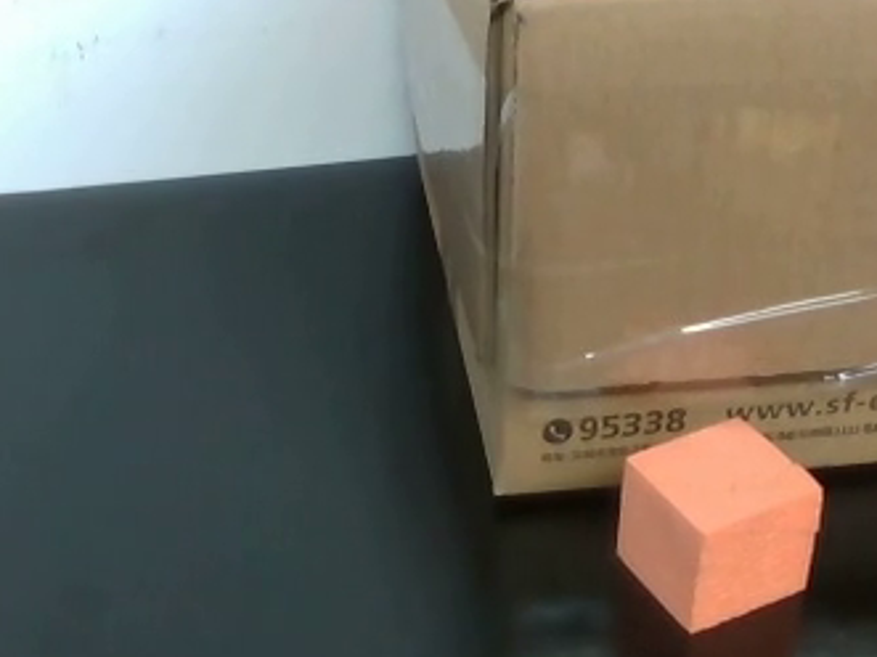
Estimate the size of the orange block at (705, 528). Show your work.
True span ≈ 5.5 cm
Edge pixels: (624, 559), (820, 486)
Span in the image = sqrt((820 - 624)^2 + (559 - 486)^2) = 209 px
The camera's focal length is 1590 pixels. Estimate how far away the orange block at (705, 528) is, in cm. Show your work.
Depth = focal length * true span / span in the image = 1590 * 5.5 / 209 = 41.8 cm
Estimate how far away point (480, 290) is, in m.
0.437
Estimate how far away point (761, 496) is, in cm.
40.2
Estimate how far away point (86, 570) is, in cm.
45.2
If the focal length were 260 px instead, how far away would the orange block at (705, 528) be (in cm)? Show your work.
Depth = focal length * true span / span in the image = 260 * 5.5 / 209 = 6.8 cm
